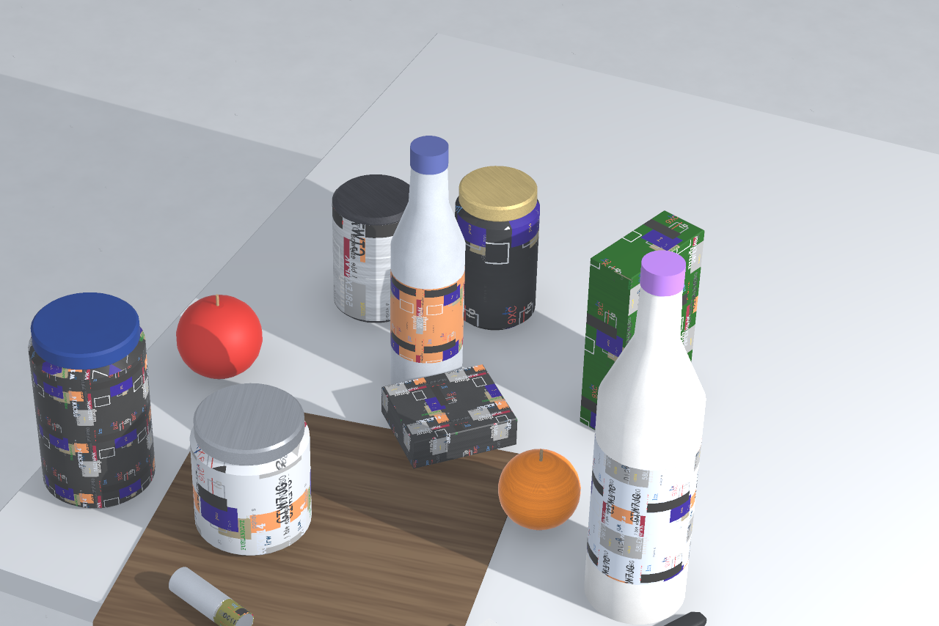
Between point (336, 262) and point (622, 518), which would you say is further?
point (336, 262)

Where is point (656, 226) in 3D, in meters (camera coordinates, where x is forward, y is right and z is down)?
(1.832, 0.148, -0.069)

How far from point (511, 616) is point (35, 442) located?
50.69 inches

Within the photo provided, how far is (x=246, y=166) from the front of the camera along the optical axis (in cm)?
337.5

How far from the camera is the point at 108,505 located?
1.79 meters

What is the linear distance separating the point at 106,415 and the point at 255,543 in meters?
0.15

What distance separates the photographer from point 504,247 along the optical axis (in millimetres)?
1933

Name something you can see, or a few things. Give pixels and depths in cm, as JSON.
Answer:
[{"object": "box", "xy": [448, 415], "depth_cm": 185.1}]

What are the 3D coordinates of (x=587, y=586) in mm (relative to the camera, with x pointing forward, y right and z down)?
(1724, 88, 203)

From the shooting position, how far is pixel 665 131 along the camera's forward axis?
7.396ft

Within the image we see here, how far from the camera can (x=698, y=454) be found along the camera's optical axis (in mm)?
1640

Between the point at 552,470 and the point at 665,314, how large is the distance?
234 mm

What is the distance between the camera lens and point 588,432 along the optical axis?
74.19 inches

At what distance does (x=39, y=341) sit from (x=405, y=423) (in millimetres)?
303

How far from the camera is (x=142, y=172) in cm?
335.5

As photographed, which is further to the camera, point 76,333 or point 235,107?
point 235,107

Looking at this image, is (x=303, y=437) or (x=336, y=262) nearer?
(x=303, y=437)

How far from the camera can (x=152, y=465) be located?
1811 mm
